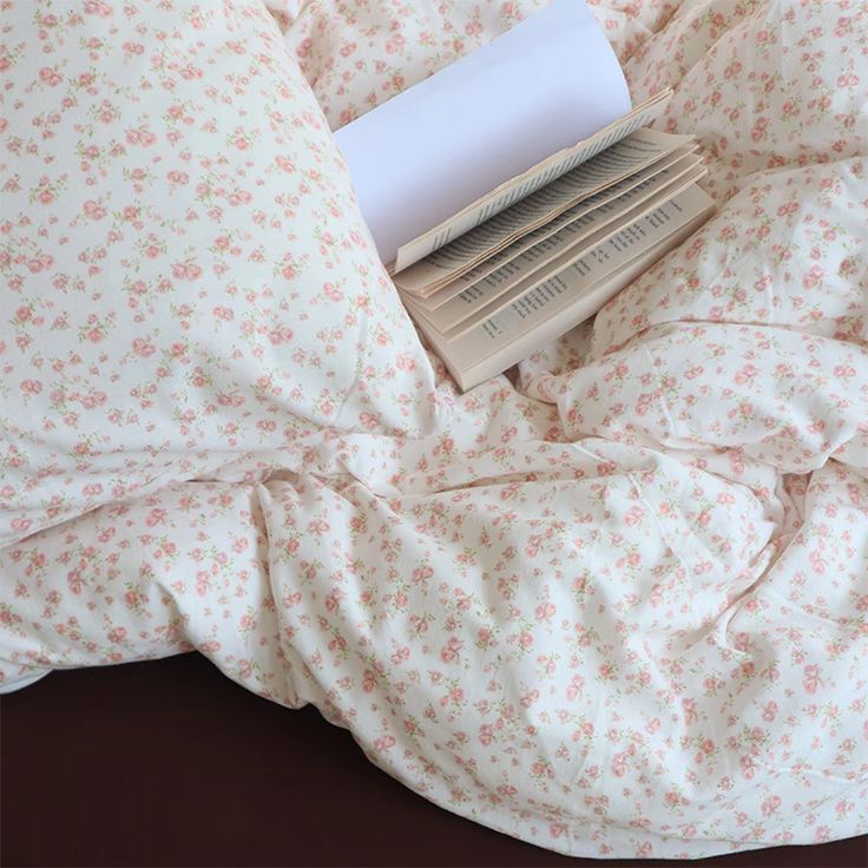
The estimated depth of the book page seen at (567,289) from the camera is 40.0 inches.
